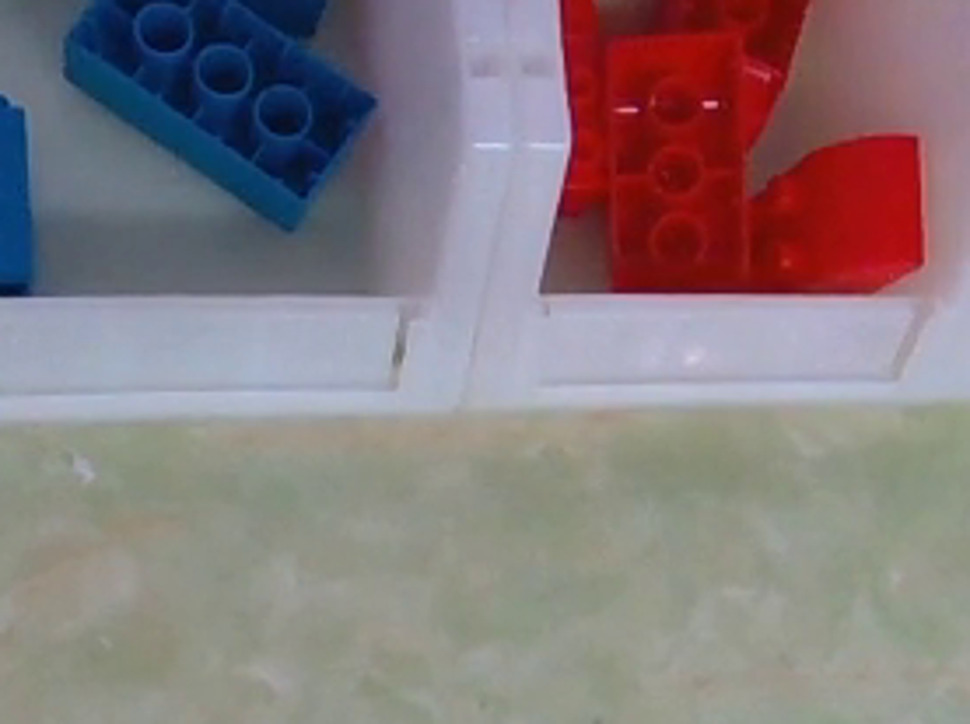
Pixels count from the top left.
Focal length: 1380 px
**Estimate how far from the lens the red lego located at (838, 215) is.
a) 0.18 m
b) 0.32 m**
b) 0.32 m

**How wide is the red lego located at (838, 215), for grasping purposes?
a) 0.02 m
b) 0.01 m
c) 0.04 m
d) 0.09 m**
c) 0.04 m

